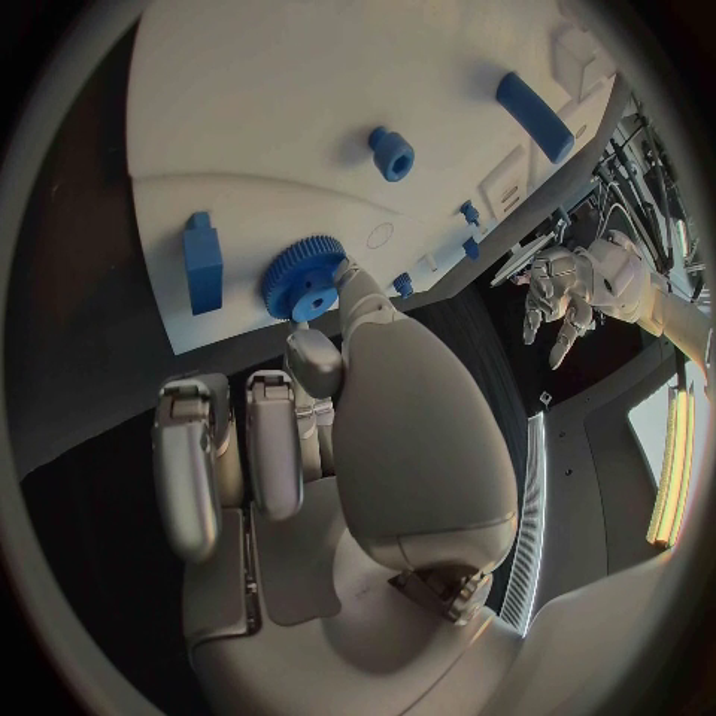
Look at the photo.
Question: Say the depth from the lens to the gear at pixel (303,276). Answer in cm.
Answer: 11.0 cm

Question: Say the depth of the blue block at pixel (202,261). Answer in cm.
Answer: 5.0 cm

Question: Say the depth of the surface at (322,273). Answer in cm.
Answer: 11.4 cm

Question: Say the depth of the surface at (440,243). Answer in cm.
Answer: 20.8 cm

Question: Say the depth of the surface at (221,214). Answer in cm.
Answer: 6.2 cm

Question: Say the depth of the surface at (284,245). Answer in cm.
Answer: 9.8 cm

